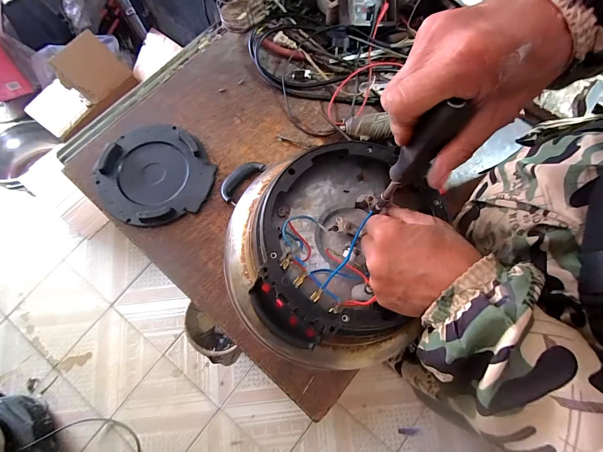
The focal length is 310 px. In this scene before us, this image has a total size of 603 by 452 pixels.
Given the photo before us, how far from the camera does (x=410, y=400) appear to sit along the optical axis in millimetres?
1170

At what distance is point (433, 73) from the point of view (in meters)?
0.179

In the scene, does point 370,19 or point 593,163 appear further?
point 370,19

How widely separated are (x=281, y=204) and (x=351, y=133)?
9.85 inches

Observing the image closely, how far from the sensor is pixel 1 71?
1.258 metres

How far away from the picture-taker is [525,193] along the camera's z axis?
33.9 centimetres

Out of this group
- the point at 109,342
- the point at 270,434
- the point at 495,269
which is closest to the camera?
the point at 495,269

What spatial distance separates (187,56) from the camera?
62.8 cm

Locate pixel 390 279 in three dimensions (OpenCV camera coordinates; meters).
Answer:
(0.078, 0.046, 0.270)

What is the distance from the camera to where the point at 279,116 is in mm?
576

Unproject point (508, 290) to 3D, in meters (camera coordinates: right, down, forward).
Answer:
(0.148, 0.046, 0.221)

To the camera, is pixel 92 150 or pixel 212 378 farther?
pixel 212 378

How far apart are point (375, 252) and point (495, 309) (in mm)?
97

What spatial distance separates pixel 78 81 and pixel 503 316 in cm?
145.8

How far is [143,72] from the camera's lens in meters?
1.213

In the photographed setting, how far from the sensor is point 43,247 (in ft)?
4.387

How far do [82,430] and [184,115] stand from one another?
1.250 meters

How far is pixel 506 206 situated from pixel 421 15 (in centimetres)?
47.7

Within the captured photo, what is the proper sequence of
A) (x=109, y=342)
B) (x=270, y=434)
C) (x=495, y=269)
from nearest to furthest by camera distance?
1. (x=495, y=269)
2. (x=270, y=434)
3. (x=109, y=342)

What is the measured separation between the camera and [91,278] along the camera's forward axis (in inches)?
51.58

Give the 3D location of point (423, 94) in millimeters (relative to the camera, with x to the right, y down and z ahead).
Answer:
(71, -77, 181)

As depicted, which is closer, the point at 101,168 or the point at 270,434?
the point at 101,168

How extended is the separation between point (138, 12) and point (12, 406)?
1.462m
